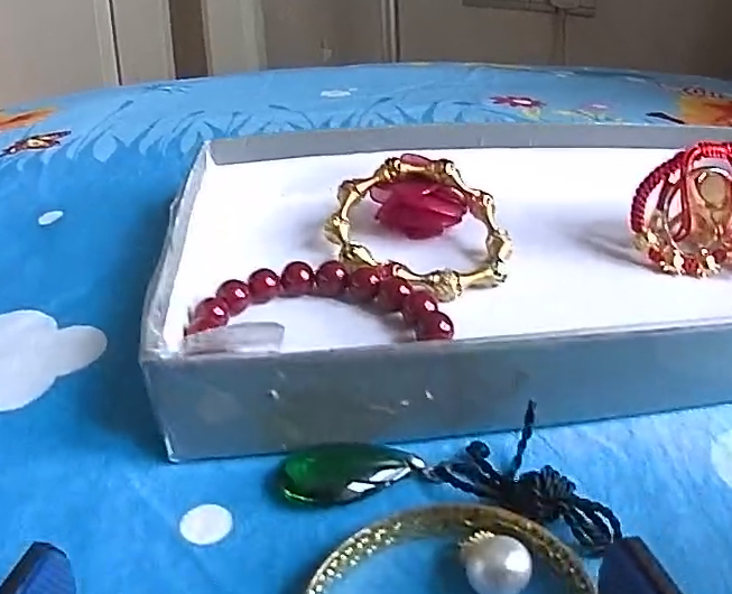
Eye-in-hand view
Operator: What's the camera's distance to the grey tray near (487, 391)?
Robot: 6.7 in
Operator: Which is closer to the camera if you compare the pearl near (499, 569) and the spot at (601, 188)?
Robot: the pearl near (499, 569)
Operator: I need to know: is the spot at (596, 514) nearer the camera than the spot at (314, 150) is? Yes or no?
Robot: yes
